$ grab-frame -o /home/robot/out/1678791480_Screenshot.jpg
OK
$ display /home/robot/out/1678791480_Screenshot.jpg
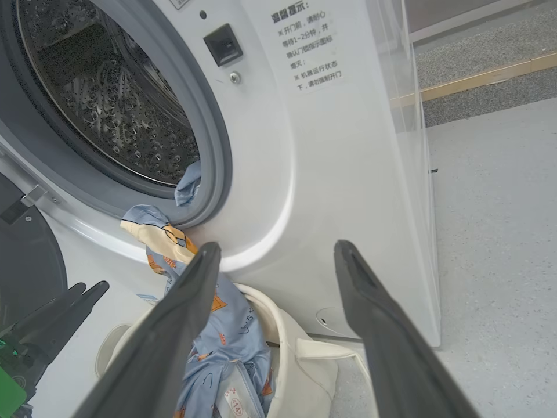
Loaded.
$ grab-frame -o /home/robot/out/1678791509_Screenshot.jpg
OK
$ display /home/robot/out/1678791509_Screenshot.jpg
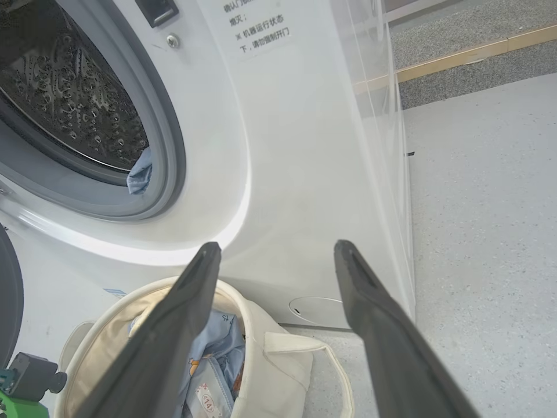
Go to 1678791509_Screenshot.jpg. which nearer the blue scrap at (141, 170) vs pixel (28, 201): The blue scrap at (141, 170).
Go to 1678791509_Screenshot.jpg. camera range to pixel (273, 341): 30.8 centimetres.
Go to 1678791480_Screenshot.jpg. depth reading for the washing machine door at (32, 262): 41.4 centimetres.
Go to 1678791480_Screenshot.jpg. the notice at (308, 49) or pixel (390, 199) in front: The notice at (308, 49).
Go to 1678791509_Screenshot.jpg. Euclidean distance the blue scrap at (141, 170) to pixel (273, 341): 23.7 centimetres.
